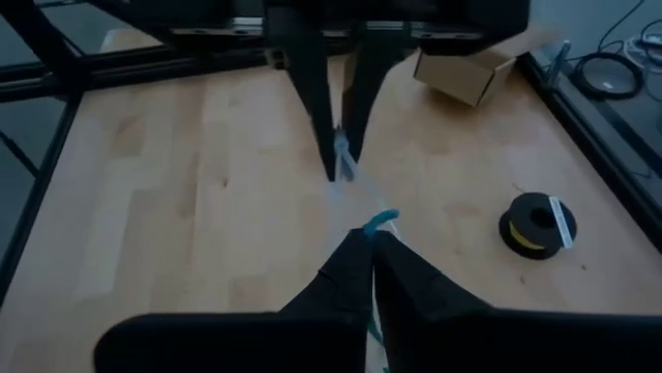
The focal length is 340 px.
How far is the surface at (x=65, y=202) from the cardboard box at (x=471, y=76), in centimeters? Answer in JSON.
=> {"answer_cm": 55.7}
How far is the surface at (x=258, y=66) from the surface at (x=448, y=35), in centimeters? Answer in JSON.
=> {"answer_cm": 46.0}
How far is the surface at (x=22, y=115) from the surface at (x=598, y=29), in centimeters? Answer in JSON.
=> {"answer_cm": 247.8}
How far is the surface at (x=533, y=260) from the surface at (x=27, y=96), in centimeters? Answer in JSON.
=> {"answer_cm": 78.8}
